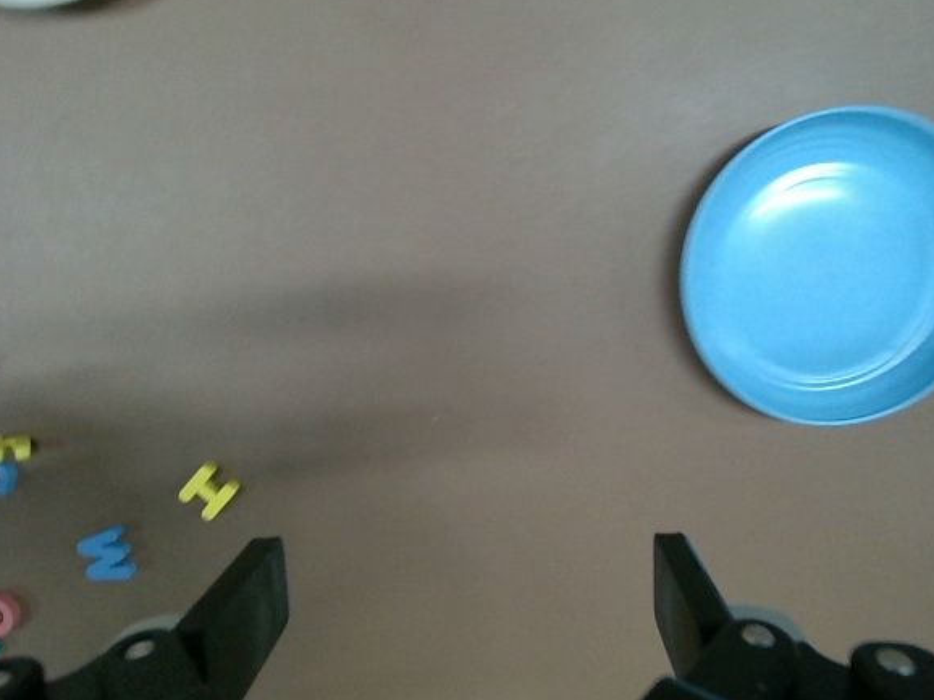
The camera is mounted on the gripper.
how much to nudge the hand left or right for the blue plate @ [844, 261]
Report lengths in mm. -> 228 mm right
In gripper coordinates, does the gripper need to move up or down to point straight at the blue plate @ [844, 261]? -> up
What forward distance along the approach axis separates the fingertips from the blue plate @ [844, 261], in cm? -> around 24.5 cm
